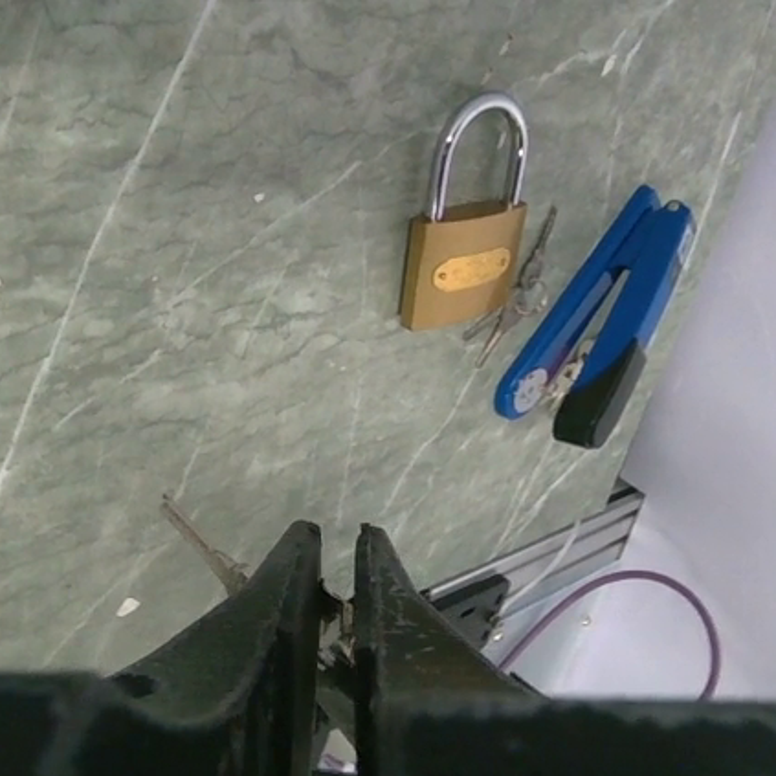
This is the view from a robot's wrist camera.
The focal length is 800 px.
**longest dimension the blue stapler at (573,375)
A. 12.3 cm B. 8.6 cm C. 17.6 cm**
A. 12.3 cm

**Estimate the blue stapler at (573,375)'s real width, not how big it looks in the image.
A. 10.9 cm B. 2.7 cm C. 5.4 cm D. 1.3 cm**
C. 5.4 cm

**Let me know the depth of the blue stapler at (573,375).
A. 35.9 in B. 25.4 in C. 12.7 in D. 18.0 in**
D. 18.0 in

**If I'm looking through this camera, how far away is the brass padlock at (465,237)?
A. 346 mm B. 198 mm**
A. 346 mm

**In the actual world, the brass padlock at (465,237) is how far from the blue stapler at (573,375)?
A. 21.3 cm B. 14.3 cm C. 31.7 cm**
B. 14.3 cm

